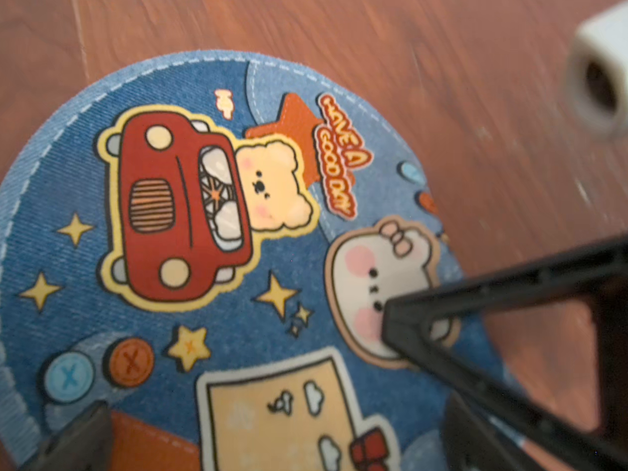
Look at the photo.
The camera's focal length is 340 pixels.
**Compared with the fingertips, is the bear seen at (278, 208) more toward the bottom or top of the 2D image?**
top

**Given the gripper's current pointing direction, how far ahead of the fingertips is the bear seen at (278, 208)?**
5.9 cm

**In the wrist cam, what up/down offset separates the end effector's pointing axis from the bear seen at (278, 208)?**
up by 3.0 cm

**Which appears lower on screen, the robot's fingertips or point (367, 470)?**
point (367, 470)

